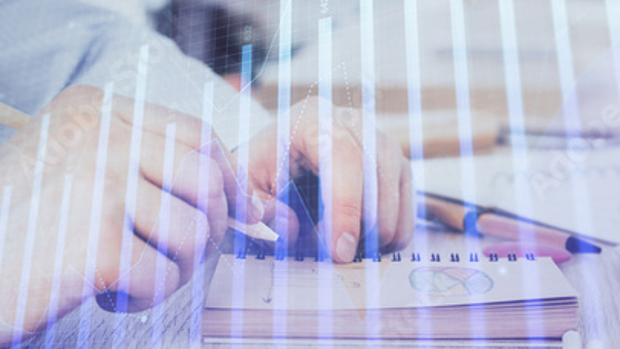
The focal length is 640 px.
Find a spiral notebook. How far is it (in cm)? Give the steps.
Location: (389, 299)
Opposite edges: (205, 302), (576, 299)
Size in the image = √((576 − 205)² + (302 − 299)²) = 371 px
Actual size ≈ 17.2 cm
Depth = focal length × actual size / size in the image = 640 × 17.2 / 371 = 29.7 cm
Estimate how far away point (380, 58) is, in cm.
35.8
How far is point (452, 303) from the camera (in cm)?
29.0
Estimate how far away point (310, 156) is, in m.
0.35
